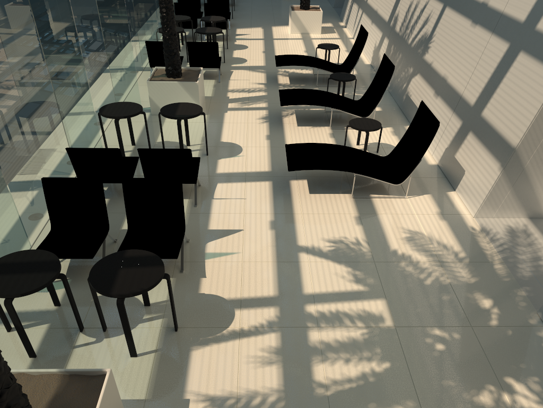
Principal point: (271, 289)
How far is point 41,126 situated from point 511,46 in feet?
21.2

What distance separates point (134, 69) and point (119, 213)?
4.10 m

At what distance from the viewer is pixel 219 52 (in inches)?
516

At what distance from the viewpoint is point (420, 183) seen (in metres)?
7.36

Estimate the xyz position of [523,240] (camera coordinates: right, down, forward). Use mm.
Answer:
(3371, -657, 6180)

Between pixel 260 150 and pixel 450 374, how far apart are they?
534 cm

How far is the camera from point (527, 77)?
592cm

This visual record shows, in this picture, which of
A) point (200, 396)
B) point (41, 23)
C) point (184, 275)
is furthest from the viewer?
point (41, 23)

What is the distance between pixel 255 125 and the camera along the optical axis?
907 centimetres

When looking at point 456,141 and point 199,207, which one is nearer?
point 199,207

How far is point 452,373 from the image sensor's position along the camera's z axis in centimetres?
444

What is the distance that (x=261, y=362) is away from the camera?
4496mm

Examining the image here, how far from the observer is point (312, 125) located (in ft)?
30.0

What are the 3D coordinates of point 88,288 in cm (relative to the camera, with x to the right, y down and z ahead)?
(-209, -2, 527)

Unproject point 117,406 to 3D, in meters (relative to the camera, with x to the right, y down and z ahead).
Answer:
(-1.24, 0.93, 3.73)

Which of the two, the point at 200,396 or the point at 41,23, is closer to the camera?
the point at 200,396

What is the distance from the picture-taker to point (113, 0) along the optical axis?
8.24 m

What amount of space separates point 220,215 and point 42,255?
2636 millimetres

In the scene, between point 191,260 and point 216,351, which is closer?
point 216,351

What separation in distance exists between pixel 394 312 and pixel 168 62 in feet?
23.0

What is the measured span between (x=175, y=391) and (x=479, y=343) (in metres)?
3.08

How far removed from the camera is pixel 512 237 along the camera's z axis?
623 centimetres

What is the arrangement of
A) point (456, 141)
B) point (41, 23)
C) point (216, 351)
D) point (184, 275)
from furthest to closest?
point (456, 141) → point (41, 23) → point (184, 275) → point (216, 351)
